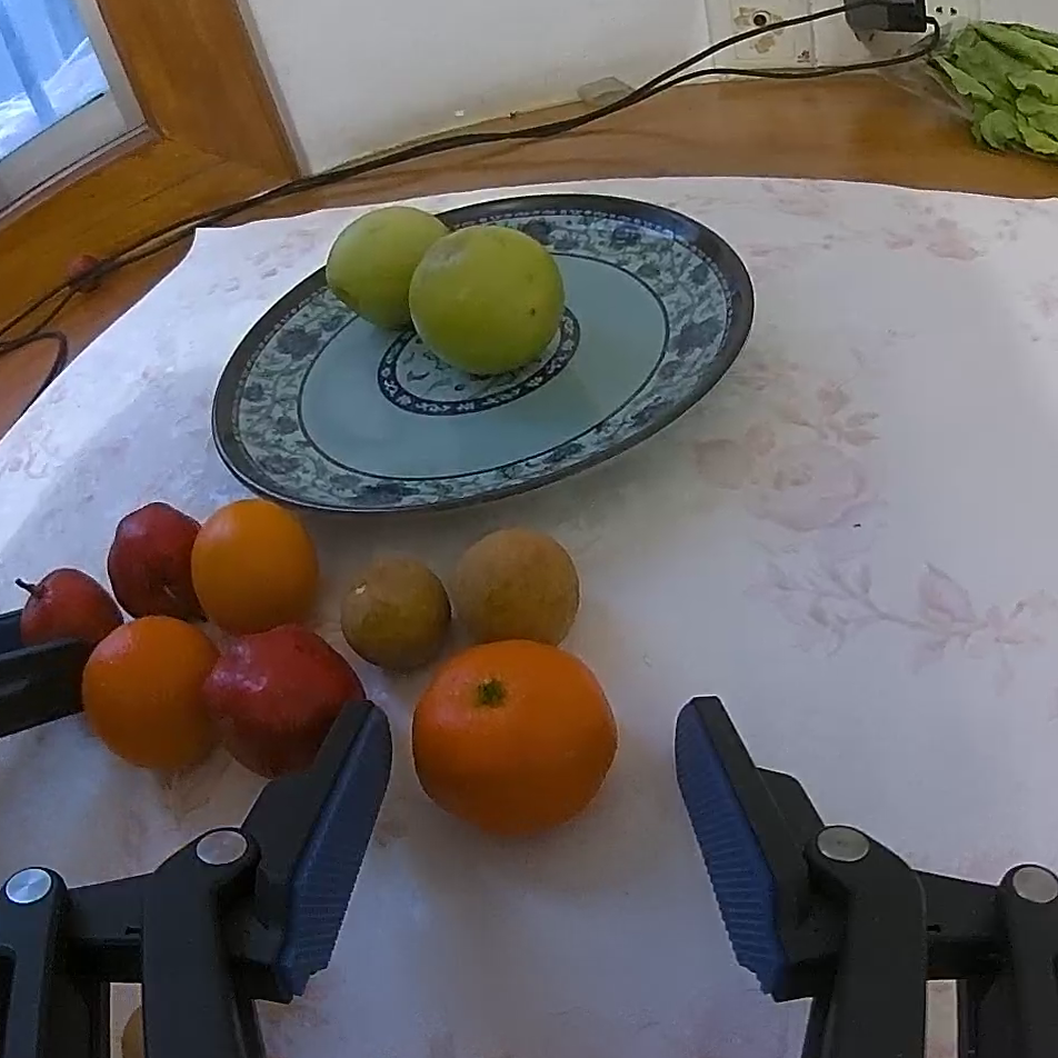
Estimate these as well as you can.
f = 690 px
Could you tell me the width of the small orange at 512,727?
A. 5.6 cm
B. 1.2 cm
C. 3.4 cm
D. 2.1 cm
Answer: C
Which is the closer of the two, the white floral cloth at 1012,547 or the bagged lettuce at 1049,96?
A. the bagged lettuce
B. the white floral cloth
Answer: B
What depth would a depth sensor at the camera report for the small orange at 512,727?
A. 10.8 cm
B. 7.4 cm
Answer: A
